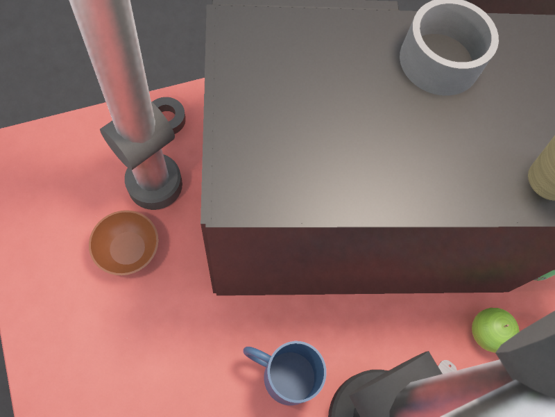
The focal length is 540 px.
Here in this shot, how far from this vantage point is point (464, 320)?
79.1cm

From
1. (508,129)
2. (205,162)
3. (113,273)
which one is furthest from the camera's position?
(113,273)

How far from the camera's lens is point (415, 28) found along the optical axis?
55.7cm

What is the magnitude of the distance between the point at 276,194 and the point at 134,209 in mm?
365

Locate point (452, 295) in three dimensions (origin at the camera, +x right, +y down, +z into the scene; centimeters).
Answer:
(26.3, 13.0, 80.4)

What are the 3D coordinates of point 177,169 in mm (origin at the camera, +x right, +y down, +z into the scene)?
(-152, -59, 813)

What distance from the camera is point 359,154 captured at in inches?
21.70

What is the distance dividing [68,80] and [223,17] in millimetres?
1524

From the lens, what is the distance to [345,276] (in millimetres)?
696

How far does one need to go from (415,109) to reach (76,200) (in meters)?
0.524

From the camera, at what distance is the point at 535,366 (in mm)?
228

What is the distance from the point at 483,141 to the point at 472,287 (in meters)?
0.284

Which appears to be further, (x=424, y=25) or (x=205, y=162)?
(x=424, y=25)

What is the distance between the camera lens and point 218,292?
0.763 meters

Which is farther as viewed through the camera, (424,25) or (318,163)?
(424,25)

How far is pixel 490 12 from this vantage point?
840 millimetres

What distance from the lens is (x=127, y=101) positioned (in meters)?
0.566

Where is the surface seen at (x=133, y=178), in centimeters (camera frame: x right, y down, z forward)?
(-21.5, -4.4, 80.1)

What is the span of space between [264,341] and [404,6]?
5.968 feet

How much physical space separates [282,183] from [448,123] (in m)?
0.194

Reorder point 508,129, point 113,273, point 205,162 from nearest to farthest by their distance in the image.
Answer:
point 205,162
point 508,129
point 113,273

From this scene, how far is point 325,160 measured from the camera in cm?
54.6
